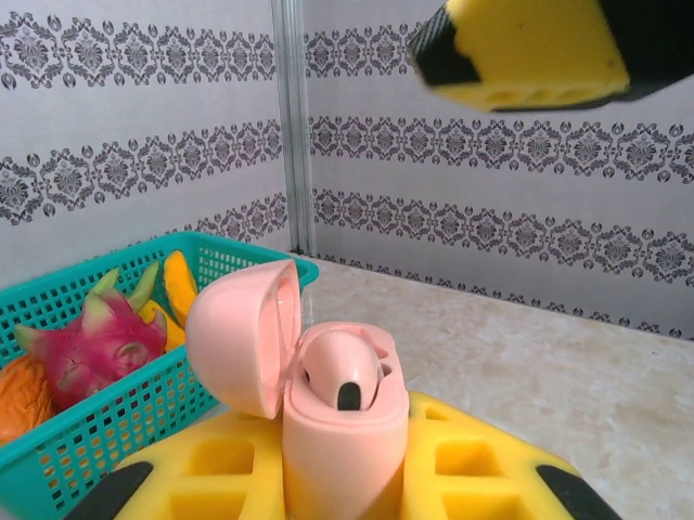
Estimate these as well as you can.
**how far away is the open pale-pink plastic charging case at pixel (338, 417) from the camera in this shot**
Close to 6.4 cm.

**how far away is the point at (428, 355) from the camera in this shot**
Close to 49.5 cm.

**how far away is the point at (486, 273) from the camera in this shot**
Close to 69.7 cm.

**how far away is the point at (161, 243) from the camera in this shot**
Close to 57.8 cm.

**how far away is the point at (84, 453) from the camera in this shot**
Close to 30.6 cm.

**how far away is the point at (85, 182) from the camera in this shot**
Close to 50.7 cm.

